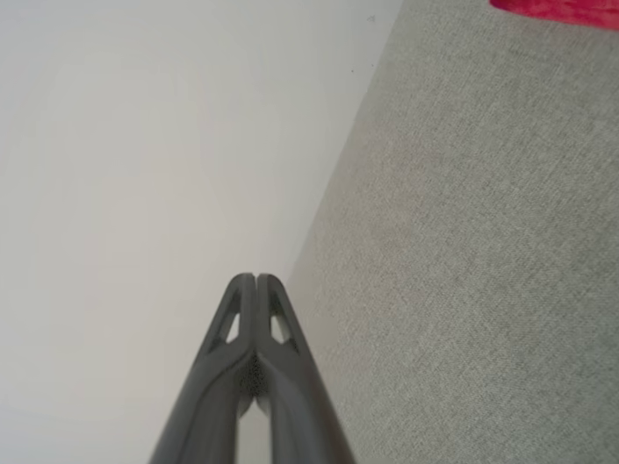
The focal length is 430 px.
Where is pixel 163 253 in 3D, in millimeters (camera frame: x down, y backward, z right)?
(33, -618, -214)

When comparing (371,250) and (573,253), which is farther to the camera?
(371,250)

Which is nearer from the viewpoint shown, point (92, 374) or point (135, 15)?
point (135, 15)

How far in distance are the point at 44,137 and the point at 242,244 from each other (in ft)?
1.014

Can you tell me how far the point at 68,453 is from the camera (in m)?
0.734

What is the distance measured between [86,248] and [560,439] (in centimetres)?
61.3

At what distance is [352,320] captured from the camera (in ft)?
1.003

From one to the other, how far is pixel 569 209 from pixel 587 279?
2.7 cm

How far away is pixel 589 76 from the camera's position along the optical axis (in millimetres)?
171

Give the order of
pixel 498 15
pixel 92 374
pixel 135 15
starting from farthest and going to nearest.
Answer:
pixel 92 374 > pixel 135 15 > pixel 498 15

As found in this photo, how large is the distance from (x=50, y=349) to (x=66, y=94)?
0.423 metres

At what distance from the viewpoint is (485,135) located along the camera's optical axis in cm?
21.6

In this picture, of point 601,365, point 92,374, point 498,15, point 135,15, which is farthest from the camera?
point 92,374

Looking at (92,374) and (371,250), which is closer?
(371,250)

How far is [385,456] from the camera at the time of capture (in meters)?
0.248

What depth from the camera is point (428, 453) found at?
0.216 m

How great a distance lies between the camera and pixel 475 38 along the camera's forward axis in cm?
23.8

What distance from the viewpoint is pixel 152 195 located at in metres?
0.588

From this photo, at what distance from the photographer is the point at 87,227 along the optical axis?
23.45 inches

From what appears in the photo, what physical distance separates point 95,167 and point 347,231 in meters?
0.397

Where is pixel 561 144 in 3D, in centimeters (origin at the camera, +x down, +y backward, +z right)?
(-3.4, -17.7, 9.6)

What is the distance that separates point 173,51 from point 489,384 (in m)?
0.498

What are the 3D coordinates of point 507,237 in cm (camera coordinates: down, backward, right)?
(0.2, -19.4, 8.2)
